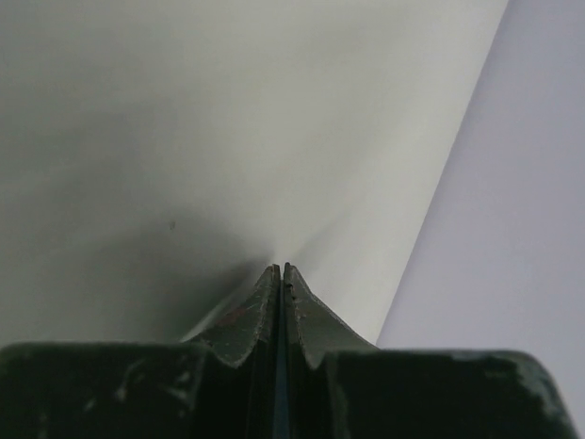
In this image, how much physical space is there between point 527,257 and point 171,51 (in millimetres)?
503

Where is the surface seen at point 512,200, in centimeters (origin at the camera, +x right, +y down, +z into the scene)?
(26.0, -2.3, 43.3)

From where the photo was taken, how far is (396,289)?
0.59 metres

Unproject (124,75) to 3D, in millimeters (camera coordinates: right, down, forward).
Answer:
(-30, -26, 67)

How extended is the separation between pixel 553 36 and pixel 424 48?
0.775ft

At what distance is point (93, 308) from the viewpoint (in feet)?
0.28

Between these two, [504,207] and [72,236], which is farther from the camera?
[504,207]

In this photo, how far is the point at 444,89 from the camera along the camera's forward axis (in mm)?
272

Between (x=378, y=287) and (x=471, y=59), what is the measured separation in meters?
0.25

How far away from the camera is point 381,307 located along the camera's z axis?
52.6 cm

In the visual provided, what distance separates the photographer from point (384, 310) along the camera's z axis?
23.20 inches

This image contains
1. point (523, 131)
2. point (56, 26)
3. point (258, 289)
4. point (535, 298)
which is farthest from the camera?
point (535, 298)

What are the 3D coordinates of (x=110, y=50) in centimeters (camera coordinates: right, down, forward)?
(-3.1, -2.9, 6.2)

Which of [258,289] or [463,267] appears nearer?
[258,289]

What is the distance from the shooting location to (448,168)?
1.502ft

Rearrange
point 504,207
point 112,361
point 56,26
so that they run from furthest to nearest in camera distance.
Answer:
point 504,207, point 56,26, point 112,361

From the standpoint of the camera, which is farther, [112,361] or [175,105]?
[175,105]

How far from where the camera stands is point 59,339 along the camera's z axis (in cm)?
8.0

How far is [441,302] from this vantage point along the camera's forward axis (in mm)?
575

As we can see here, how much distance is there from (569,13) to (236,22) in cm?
37.9

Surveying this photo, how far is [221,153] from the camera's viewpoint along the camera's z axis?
0.323 ft

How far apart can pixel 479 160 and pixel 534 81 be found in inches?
3.90

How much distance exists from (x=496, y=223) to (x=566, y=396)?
0.932ft
